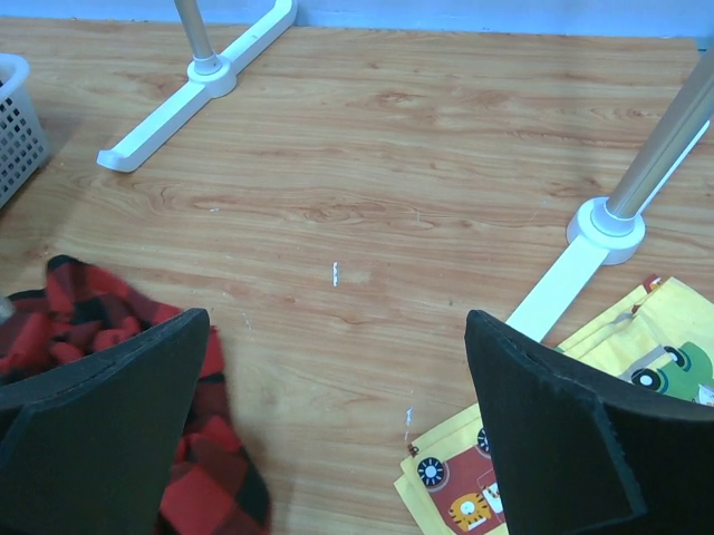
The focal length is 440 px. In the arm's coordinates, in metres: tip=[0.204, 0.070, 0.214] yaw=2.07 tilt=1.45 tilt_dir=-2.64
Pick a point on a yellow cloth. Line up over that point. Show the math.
Yellow cloth: at (655, 331)
Where the gripper would land: (367, 443)
Error right in the picture ≈ 0.227 m
Error up in the picture ≈ 0.074 m
Picture right, in the arm's axes = (cos(yaw), sin(yaw)) = (cos(2.07), sin(2.07)) = (-0.479, 0.878)
Picture up, in the arm's axes = (-sin(yaw), cos(yaw)) = (-0.878, -0.479)
Move = error right × picture right + error up × picture up = 0.227 × (-0.479, 0.878) + 0.074 × (-0.878, -0.479) = (-0.174, 0.164) m
Target = tip + move = (0.204, 0.070) + (-0.174, 0.164) = (0.030, 0.234) m
Distance to move = √((-0.174)² + 0.164²) = 0.239 m
Lined up already (within 0.02 m)? 0.239 ≥ 0.02, so no
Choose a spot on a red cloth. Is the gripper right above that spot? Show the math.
Red cloth: at (87, 311)
Where the gripper would land: (367, 443)
Error right in the picture ≈ -0.233 m
Error up in the picture ≈ 0.102 m
Picture right, in the arm's axes = (cos(yaw), sin(yaw)) = (cos(2.07), sin(2.07)) = (-0.479, 0.878)
Picture up, in the arm's axes = (-sin(yaw), cos(yaw)) = (-0.878, -0.479)
Move = error right × picture right + error up × picture up = -0.233 × (-0.479, 0.878) + 0.102 × (-0.878, -0.479) = (0.022, -0.253) m
Target = tip + move = (0.204, 0.070) + (0.022, -0.253) = (0.226, -0.183) m
Distance to move = √(0.022² + (-0.253)²) = 0.254 m
Lined up (within 0.02 m)? 0.254 ≥ 0.02, so no
